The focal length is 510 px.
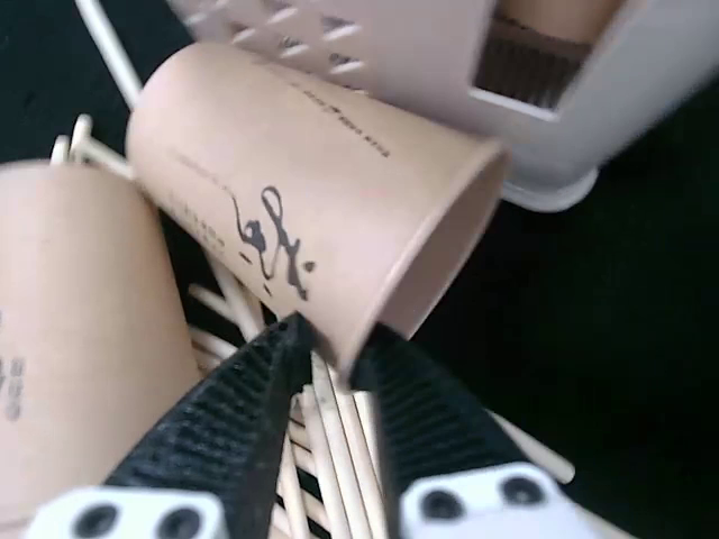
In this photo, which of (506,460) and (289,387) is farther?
(289,387)

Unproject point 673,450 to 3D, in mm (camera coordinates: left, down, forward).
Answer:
(-100, 59, 160)

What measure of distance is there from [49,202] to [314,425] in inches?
4.02

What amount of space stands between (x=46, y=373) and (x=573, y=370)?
0.489 ft

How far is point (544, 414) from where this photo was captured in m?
0.165

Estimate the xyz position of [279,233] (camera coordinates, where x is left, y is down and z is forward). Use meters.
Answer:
(0.018, -0.007, 0.121)

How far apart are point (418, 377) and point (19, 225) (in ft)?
0.344

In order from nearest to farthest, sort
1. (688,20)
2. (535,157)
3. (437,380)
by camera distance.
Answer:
(688,20)
(437,380)
(535,157)

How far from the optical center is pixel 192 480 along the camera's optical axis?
0.268 ft

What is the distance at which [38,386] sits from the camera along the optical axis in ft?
0.368

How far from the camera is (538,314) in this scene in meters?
0.169

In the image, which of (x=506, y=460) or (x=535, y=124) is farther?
(x=535, y=124)

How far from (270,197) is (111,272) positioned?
0.156 ft

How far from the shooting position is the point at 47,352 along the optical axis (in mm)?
116

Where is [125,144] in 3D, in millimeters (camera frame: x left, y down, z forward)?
(85, -44, 190)

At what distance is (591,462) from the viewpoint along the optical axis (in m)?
0.161

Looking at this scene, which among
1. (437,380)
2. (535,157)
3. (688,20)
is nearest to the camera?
(688,20)

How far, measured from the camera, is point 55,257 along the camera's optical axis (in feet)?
0.416

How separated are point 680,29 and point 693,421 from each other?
0.129 m

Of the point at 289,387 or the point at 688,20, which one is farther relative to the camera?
the point at 289,387

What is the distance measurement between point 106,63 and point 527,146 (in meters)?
0.158

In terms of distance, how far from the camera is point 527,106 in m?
0.125

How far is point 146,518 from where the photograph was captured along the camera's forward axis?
0.072 meters
